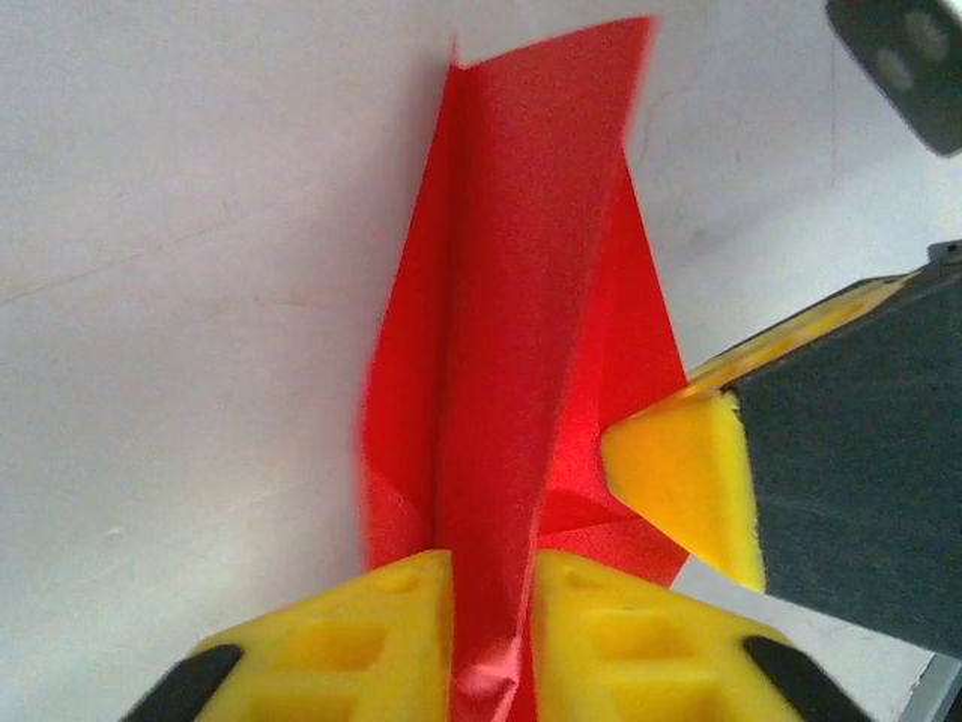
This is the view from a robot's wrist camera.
Q: Sideways adjustment for the red paper at column 526, row 334?
A: right 6 mm
Q: Robot, how far forward along the gripper's pointing direction is the red paper at column 526, row 334 from your fingertips?
A: 21 mm
Q: What's the vertical misalignment between the gripper heading and the red paper at column 526, row 334, seen in the wrist cam?
A: up 33 mm
